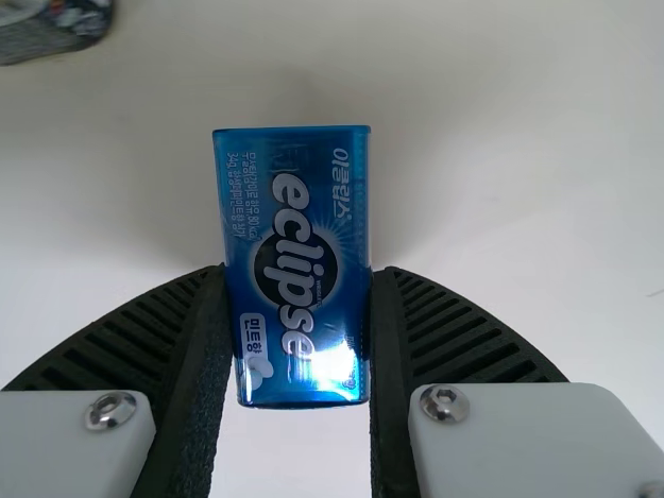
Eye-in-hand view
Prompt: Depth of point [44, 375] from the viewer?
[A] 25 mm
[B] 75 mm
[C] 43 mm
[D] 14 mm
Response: [B]

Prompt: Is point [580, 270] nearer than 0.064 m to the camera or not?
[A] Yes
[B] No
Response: [B]

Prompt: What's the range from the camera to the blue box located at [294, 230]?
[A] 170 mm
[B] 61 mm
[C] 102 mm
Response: [C]

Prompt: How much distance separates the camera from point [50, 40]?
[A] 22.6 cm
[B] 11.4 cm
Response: [B]

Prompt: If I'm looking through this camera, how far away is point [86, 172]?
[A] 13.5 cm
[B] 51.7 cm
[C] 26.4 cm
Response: [A]

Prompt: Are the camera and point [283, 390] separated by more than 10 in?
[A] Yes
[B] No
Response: [B]

